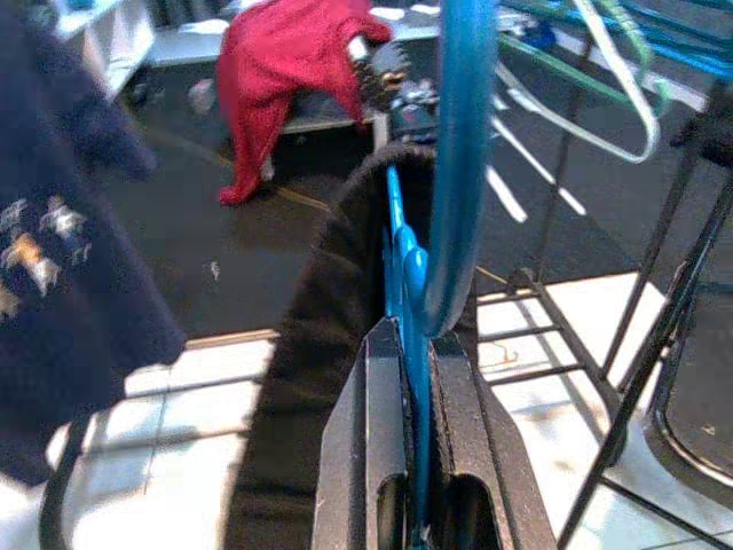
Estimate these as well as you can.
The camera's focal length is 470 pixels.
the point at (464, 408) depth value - 7 centimetres
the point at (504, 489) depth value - 6 centimetres
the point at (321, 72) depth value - 136 centimetres
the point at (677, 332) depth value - 63 centimetres
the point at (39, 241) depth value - 53 centimetres
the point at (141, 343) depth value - 67 centimetres
